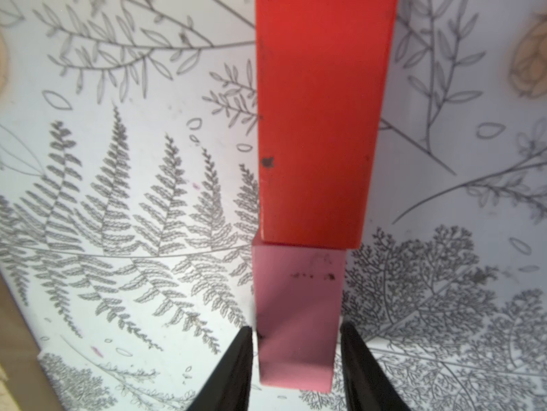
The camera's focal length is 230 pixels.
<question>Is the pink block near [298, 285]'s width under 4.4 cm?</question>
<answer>Yes.</answer>
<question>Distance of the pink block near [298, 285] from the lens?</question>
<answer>Roughly 7.4 cm.</answer>
